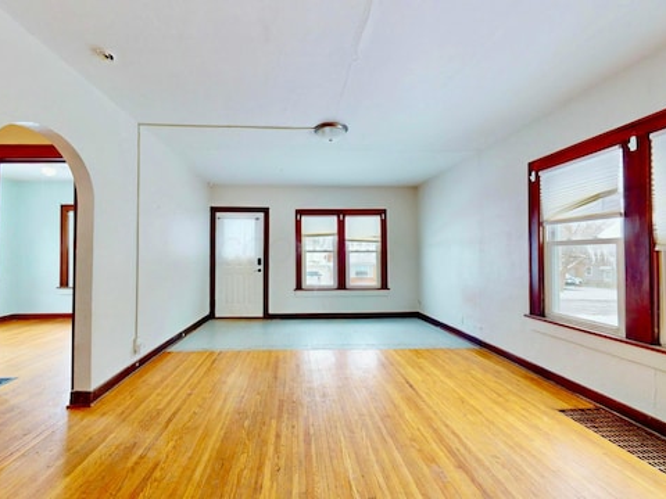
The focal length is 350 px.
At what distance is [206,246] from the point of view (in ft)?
19.9

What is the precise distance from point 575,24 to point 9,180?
26.3ft

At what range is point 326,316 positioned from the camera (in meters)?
6.51

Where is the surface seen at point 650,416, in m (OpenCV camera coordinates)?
(2.06, 1.09, 2.46)

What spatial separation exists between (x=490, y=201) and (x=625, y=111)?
5.75 feet

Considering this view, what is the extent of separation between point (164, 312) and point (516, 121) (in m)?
4.33

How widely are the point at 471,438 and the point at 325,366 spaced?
165 cm

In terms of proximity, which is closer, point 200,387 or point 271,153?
point 200,387

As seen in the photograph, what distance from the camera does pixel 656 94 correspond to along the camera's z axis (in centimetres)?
243

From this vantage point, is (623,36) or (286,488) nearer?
(286,488)

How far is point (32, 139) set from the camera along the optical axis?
2.85 meters

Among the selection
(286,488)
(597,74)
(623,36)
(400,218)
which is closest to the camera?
(286,488)

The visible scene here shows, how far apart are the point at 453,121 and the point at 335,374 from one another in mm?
2714

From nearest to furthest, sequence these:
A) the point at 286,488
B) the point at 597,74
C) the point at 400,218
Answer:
the point at 286,488 < the point at 597,74 < the point at 400,218

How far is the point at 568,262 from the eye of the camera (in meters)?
3.31

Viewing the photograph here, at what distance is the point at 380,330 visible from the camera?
17.9 feet

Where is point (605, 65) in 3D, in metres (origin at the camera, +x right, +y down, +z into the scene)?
(1.85, -1.26, 2.55)

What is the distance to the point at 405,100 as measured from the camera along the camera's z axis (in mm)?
2996

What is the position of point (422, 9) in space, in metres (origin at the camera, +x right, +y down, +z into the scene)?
(0.46, -1.27, 1.89)

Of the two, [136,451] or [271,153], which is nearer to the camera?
[136,451]

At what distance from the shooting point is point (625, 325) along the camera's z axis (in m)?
2.70

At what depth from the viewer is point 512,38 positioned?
2.17 m

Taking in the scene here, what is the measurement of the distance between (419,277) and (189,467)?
5.49 m
